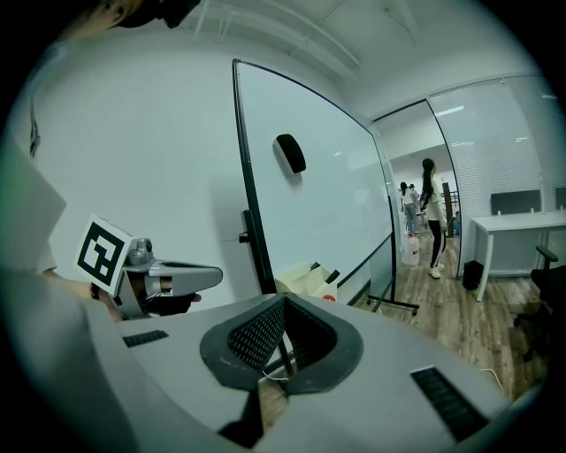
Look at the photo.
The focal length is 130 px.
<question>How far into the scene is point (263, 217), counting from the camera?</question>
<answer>about 313 millimeters</answer>
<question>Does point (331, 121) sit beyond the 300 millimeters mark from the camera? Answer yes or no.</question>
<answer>yes</answer>
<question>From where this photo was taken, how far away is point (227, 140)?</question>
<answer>about 276 millimeters</answer>
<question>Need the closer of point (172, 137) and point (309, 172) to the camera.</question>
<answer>point (172, 137)</answer>
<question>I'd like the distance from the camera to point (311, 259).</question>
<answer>about 394 millimeters</answer>
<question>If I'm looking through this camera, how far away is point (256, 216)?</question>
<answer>about 296 millimeters</answer>
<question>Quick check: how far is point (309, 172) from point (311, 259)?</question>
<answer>about 274 millimeters</answer>
